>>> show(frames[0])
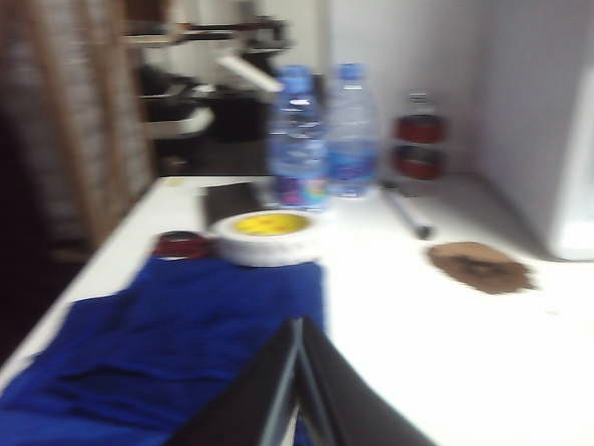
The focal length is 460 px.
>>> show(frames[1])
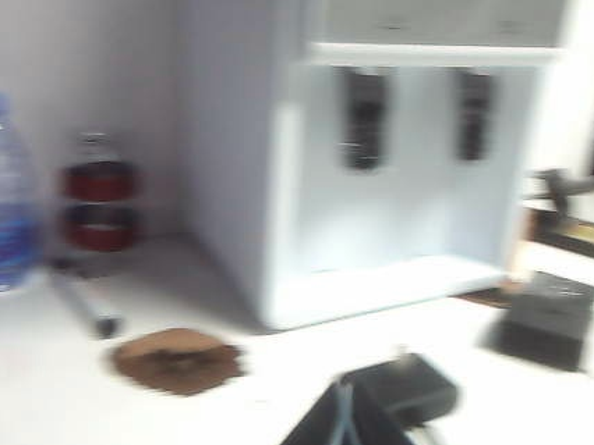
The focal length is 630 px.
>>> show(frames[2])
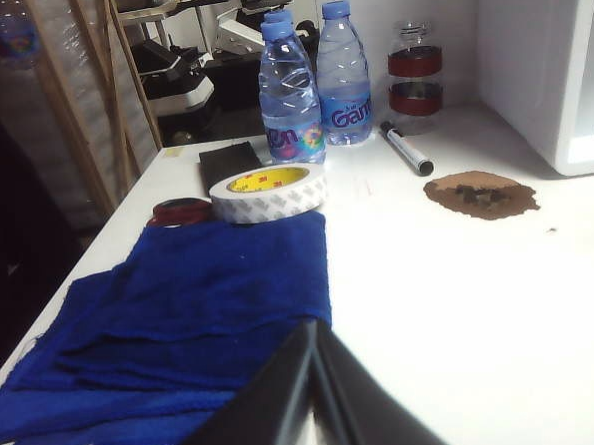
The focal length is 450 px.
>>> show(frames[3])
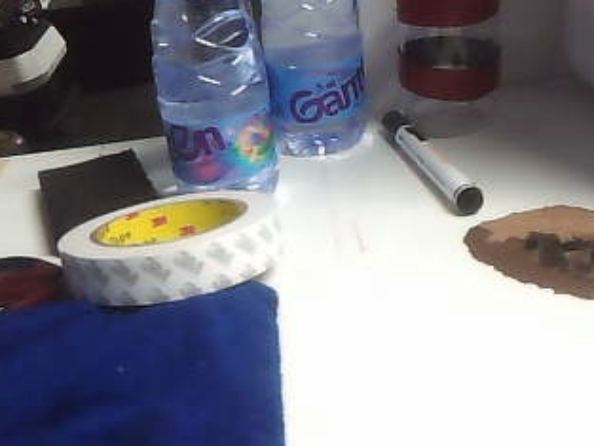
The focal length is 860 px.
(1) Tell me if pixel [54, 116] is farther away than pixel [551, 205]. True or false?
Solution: True.
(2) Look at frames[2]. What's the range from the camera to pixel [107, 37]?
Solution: About 206.4cm.
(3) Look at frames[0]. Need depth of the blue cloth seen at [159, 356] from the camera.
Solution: About 32.5cm.
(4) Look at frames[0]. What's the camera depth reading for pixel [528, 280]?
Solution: About 42.2cm.
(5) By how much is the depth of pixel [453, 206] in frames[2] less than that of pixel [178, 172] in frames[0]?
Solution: 250.5cm.
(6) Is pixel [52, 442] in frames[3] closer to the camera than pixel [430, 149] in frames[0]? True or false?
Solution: True.
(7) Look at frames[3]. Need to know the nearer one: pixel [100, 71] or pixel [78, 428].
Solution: Pixel [78, 428].
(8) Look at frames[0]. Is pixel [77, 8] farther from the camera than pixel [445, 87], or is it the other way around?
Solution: Pixel [77, 8].
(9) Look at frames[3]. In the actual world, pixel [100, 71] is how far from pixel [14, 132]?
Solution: About 75.4cm.
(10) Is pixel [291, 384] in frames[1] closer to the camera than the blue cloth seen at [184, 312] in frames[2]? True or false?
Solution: False.
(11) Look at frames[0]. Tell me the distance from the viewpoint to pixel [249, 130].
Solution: About 363.5cm.
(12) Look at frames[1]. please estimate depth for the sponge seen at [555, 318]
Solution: About 47.1cm.
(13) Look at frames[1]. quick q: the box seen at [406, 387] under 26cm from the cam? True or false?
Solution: False.
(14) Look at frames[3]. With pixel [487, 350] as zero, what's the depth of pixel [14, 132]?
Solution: About 246.9cm.
